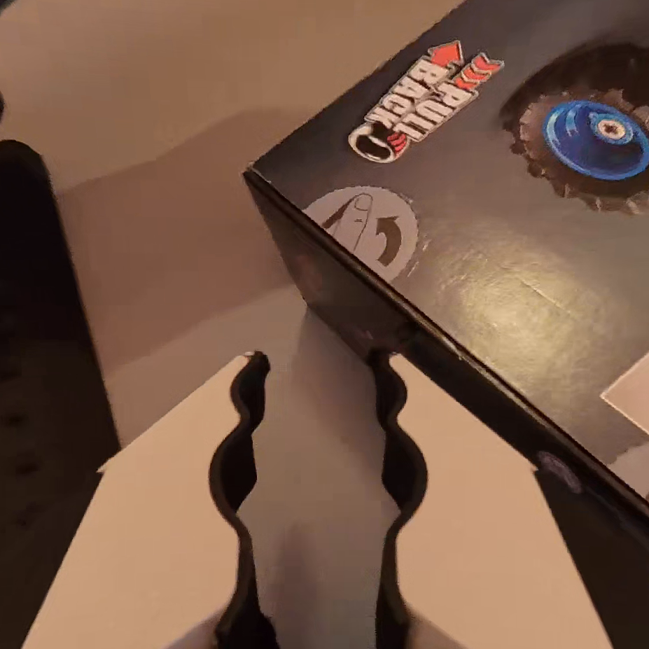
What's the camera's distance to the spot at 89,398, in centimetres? The camera is 22.1 centimetres from the spot at 89,398.
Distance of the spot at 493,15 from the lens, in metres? Looks like 0.180 metres.
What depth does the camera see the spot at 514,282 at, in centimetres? Looks like 13.1 centimetres.
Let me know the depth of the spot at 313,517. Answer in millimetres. 184 millimetres from the camera.
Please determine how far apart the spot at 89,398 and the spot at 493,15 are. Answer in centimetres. I get 18.9 centimetres.
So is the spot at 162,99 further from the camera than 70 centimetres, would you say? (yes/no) no
